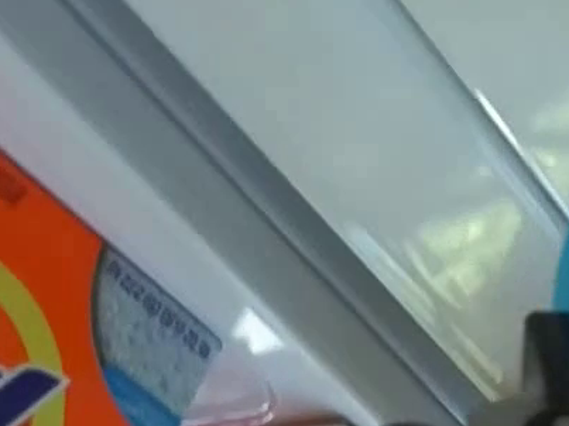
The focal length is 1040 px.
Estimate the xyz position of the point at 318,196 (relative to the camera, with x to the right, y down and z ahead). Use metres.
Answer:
(0.013, -0.006, 0.382)

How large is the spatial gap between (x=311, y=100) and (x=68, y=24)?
4.56 inches

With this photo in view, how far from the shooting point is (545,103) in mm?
310

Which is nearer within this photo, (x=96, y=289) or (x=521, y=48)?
(x=521, y=48)

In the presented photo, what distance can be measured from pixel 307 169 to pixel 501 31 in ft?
0.330

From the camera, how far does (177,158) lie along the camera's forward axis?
43.5cm

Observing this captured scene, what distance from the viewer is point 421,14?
308 mm

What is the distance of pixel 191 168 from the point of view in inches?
17.24

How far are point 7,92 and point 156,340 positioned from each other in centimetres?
12.4

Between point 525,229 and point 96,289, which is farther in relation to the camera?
point 96,289

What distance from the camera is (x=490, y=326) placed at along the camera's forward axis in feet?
1.293

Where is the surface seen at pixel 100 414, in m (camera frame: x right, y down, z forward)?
(-0.076, 0.084, 0.438)

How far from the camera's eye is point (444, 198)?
0.358 metres

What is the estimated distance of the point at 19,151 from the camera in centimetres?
44.3

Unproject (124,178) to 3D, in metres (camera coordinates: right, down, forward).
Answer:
(-0.063, -0.014, 0.427)

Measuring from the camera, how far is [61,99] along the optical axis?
0.409 m

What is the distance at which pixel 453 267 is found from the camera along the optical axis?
38.0 cm

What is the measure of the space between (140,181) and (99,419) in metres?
0.102

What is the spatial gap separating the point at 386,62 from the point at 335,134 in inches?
1.55

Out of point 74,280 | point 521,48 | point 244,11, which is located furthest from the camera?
point 74,280

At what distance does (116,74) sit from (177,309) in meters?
0.115

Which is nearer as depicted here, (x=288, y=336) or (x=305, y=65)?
(x=305, y=65)

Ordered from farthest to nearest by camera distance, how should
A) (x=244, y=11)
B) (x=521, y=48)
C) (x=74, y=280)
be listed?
(x=74, y=280), (x=244, y=11), (x=521, y=48)
